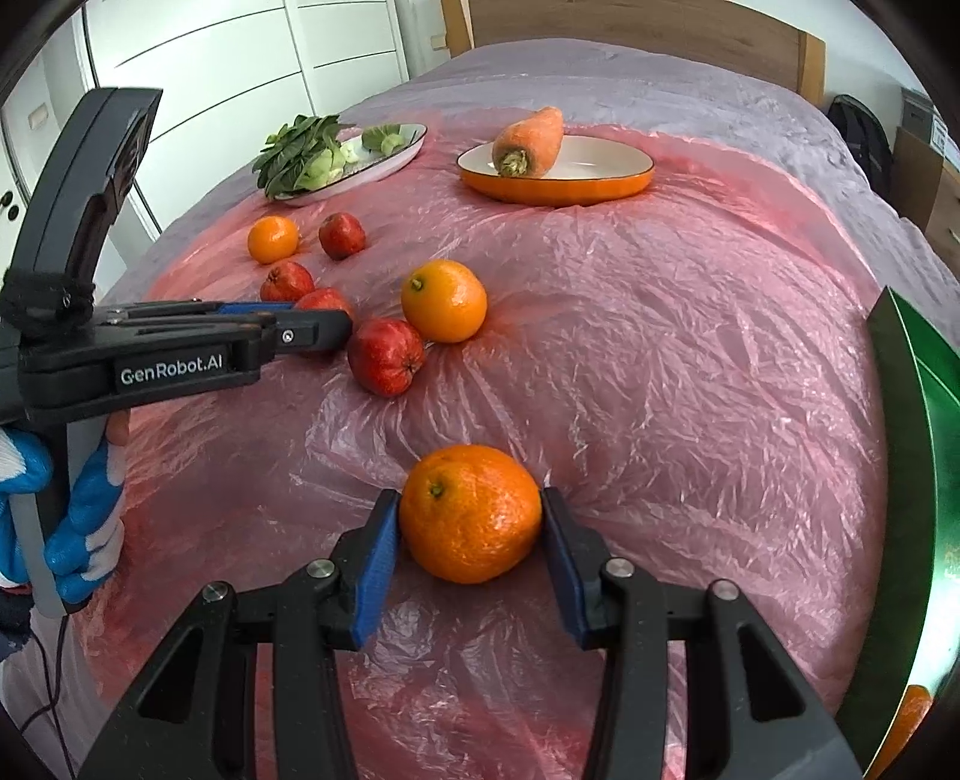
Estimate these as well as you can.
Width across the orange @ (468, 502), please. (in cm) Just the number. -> 3.9
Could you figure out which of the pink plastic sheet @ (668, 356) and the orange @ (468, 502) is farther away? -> pink plastic sheet
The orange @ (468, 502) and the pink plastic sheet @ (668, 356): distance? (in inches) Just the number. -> 3.7
